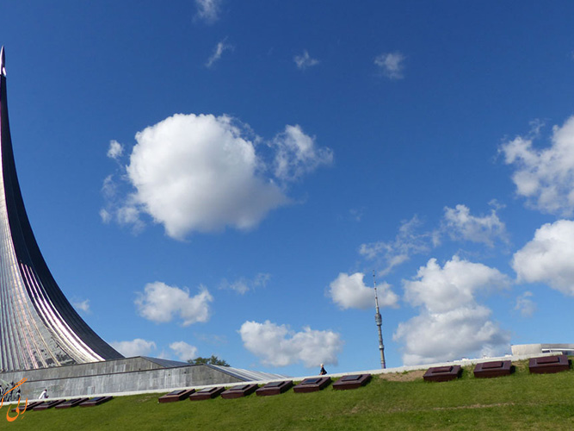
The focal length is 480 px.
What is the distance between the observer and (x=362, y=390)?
15402 mm

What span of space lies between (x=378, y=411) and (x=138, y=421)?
26.3 ft

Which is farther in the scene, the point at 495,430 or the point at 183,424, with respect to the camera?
the point at 183,424

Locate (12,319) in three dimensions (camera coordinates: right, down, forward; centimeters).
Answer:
(-2458, 928, 4317)

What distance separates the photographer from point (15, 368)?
39776mm

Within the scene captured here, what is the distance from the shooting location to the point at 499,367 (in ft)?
48.0

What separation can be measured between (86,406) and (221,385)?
5.51m

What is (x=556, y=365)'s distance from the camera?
46.4ft

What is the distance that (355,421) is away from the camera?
1268 cm

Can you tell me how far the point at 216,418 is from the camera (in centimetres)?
1498

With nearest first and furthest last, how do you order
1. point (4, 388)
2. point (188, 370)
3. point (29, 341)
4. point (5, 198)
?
point (188, 370), point (4, 388), point (29, 341), point (5, 198)

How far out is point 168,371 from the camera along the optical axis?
83.9ft

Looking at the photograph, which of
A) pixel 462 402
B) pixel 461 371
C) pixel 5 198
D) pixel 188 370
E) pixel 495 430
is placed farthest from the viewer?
pixel 5 198

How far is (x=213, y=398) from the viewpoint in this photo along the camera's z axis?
57.7 ft

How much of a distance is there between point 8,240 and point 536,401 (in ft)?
158

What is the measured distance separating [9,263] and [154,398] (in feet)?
113

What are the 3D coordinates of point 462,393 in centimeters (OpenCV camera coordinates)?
(490, 496, 1351)

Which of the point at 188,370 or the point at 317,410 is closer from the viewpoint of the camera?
the point at 317,410

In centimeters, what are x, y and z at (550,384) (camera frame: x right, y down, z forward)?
(711, 457, 1309)

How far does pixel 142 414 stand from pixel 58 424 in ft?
11.0

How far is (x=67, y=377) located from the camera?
94.5 feet

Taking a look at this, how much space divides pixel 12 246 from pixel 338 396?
41855 millimetres
